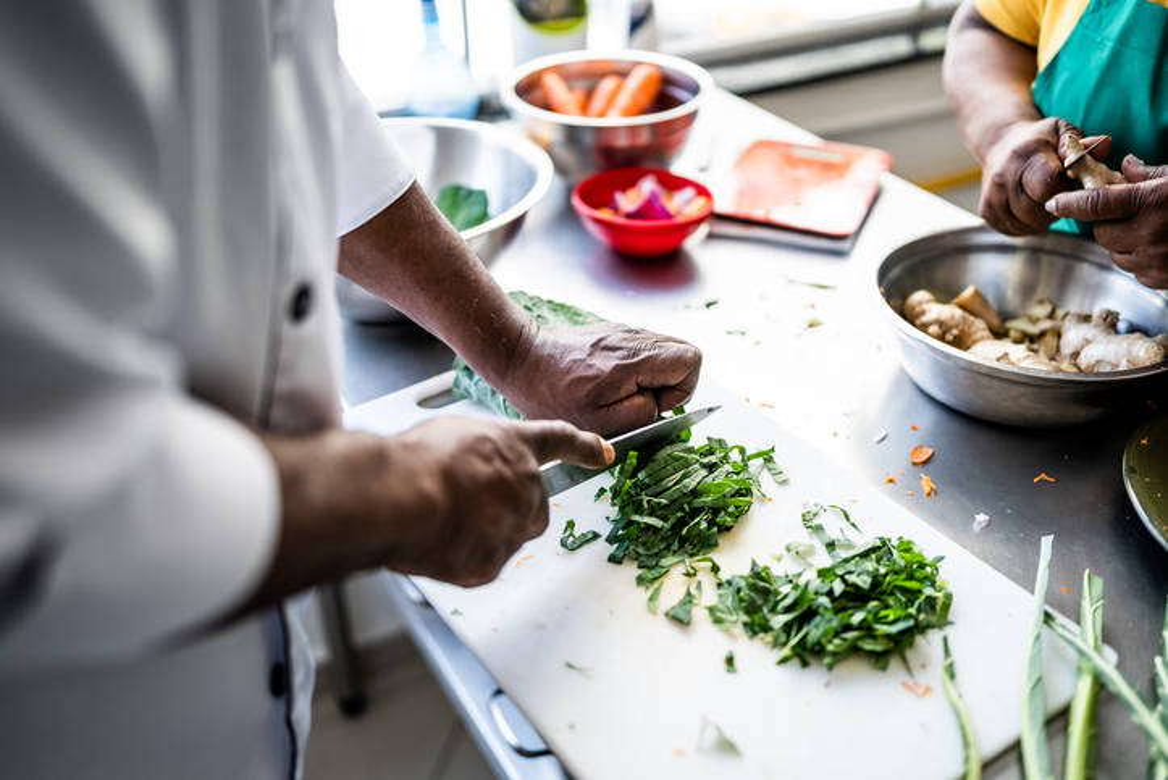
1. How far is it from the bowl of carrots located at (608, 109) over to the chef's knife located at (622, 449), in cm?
64.7cm
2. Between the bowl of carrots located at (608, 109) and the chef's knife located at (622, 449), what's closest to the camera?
The chef's knife
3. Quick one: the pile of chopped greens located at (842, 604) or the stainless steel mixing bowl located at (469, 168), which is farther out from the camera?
The stainless steel mixing bowl
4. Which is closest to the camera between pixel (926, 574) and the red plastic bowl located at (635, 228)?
Pixel (926, 574)
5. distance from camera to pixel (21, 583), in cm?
56.6cm
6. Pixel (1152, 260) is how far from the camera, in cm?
95.4cm
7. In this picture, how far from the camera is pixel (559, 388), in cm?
94.3cm
